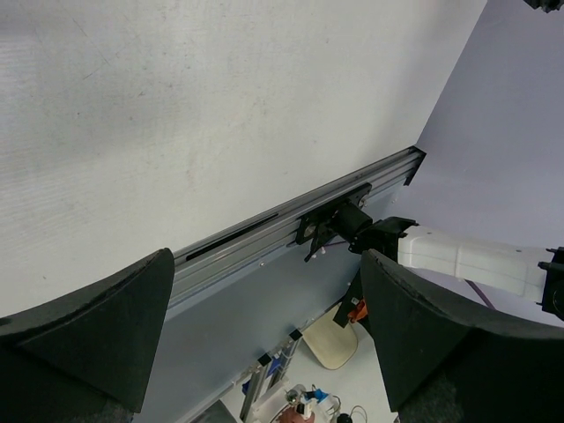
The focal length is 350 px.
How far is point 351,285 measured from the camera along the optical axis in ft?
3.634

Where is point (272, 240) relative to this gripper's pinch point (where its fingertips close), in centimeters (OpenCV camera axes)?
(-0.7, 2.2, 40.2)

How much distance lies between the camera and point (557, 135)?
619 mm

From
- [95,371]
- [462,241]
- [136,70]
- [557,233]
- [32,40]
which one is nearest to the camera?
[95,371]

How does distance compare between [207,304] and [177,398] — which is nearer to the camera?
[207,304]

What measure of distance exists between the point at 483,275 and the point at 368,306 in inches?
16.33

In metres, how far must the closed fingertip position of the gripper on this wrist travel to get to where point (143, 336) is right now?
0.058

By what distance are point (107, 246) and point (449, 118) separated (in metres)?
0.718

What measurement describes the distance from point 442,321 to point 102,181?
0.275 m

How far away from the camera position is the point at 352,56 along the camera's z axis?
409mm

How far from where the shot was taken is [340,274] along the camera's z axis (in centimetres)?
96.7

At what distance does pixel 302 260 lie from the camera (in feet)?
2.291

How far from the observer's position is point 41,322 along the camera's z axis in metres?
0.074

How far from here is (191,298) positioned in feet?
1.594

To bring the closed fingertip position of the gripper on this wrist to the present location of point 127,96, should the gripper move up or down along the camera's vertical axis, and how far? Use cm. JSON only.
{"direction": "up", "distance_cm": 10.4}

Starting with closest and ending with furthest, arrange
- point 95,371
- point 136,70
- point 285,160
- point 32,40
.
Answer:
point 95,371 < point 32,40 < point 136,70 < point 285,160

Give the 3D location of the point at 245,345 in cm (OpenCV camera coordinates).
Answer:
(-7.8, 29.4, 78.0)

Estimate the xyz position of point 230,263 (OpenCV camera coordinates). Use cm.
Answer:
(-7.2, 7.0, 50.5)

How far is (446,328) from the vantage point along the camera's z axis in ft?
0.244

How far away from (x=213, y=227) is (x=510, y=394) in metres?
0.383

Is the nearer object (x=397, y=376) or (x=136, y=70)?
(x=397, y=376)

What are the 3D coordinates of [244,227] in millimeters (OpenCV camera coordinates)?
(-49, 17, 475)

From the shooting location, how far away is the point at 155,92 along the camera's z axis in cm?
26.4

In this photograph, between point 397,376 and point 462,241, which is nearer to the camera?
point 397,376

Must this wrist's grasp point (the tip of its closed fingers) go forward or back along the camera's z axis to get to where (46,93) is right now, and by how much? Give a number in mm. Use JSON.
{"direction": "forward", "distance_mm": 64}

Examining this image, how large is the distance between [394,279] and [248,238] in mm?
398

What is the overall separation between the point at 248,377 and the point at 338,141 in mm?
739
